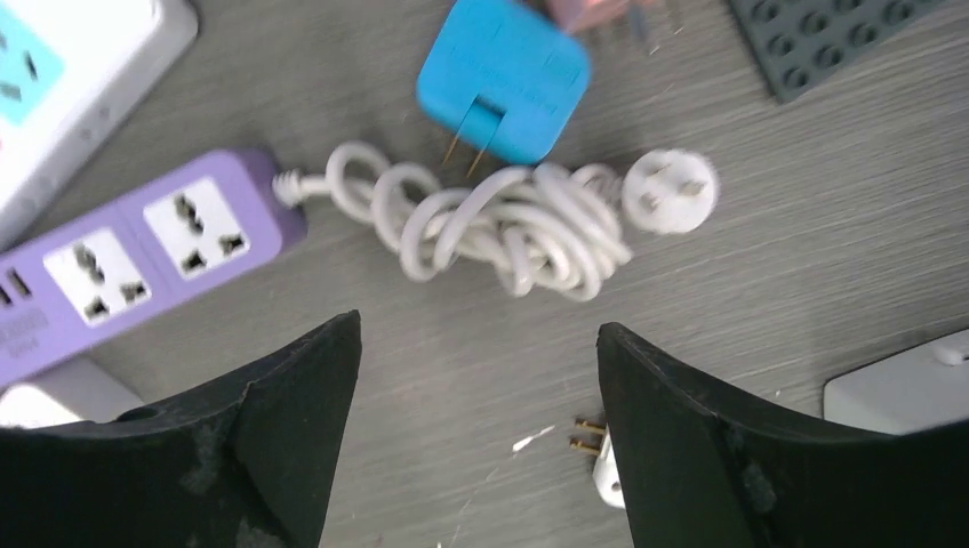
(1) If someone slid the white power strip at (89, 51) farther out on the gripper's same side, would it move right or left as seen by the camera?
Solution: Left.
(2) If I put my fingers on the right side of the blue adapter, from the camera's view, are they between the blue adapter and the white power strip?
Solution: No.
